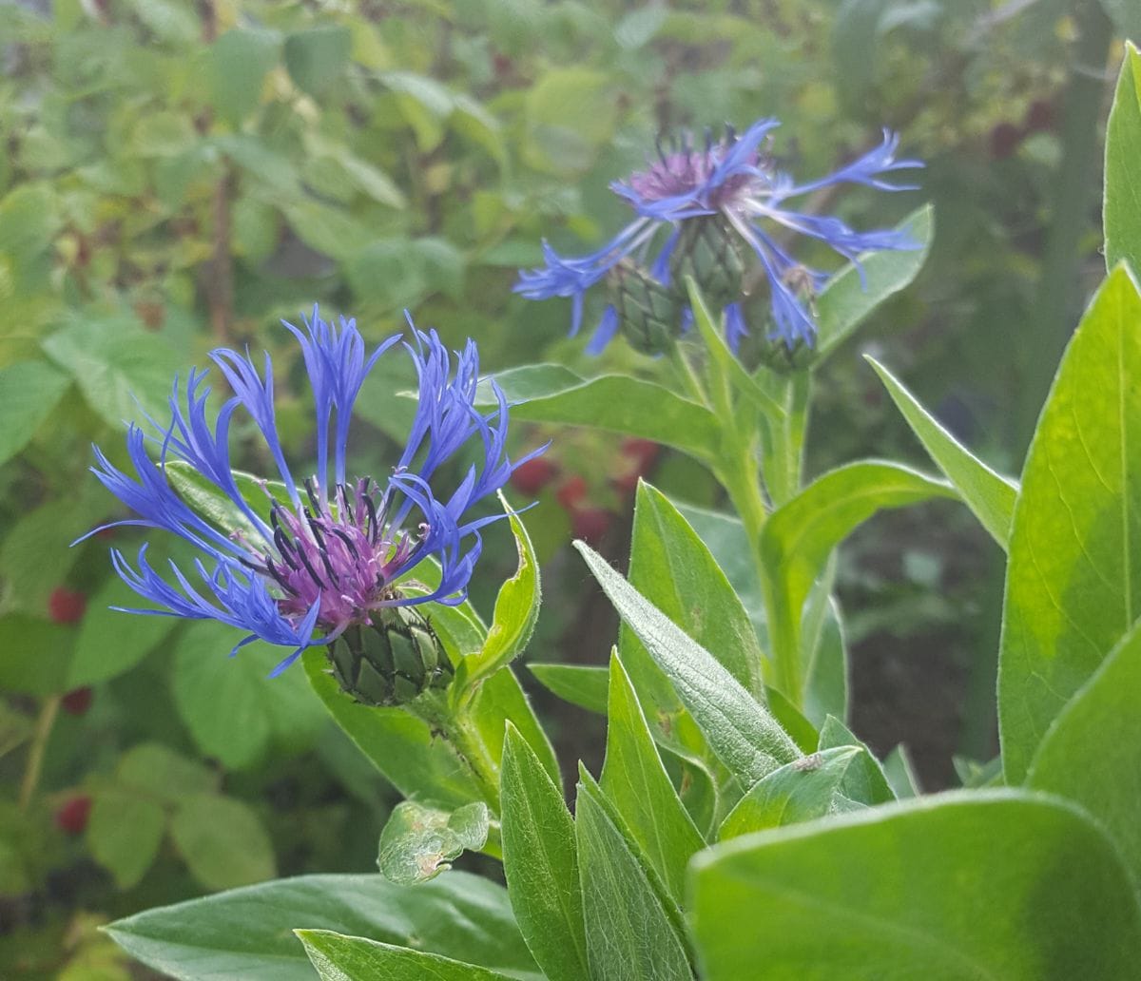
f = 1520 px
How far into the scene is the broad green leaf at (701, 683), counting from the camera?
~196 millimetres

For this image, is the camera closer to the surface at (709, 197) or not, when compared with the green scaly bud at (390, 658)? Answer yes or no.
No

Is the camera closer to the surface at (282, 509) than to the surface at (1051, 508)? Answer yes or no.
No

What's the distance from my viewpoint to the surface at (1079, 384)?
~180 millimetres

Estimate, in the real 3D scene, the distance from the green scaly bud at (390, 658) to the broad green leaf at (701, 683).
~50 millimetres

